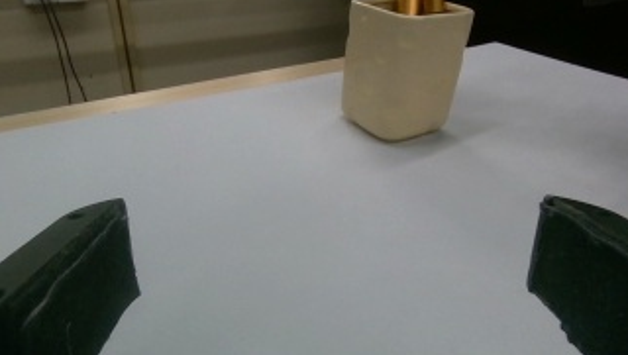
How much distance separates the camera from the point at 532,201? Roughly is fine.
~321 millimetres.

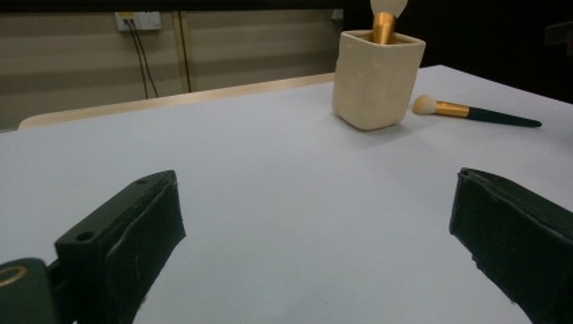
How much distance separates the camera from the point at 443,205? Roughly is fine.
~267 millimetres.

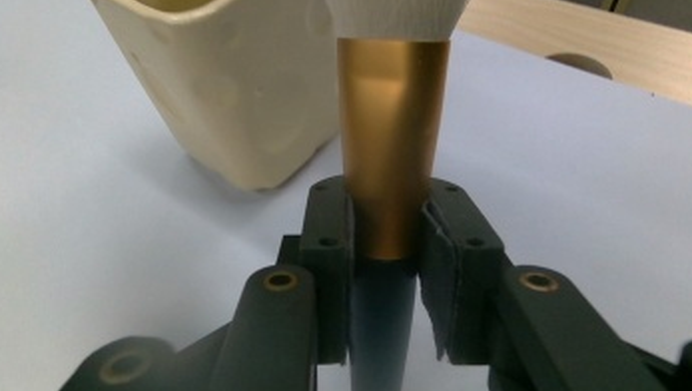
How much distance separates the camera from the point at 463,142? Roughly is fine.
~239 millimetres.

